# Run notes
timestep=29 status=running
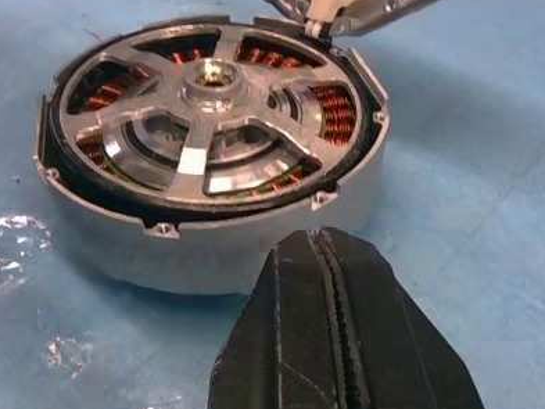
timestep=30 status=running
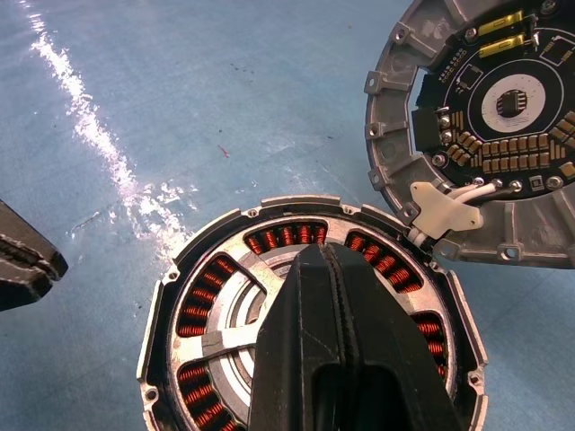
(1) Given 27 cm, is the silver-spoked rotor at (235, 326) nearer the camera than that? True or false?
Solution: True
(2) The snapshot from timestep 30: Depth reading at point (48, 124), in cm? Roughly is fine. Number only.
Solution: 22
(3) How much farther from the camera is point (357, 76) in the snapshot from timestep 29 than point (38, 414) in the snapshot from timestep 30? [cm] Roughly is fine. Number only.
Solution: 4
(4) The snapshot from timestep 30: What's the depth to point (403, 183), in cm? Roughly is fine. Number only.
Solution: 13
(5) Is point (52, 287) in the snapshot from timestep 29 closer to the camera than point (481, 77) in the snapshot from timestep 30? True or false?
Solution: False
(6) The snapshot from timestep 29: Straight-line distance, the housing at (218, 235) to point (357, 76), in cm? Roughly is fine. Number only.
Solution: 7
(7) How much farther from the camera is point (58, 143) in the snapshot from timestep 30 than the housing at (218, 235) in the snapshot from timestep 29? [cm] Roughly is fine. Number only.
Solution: 8
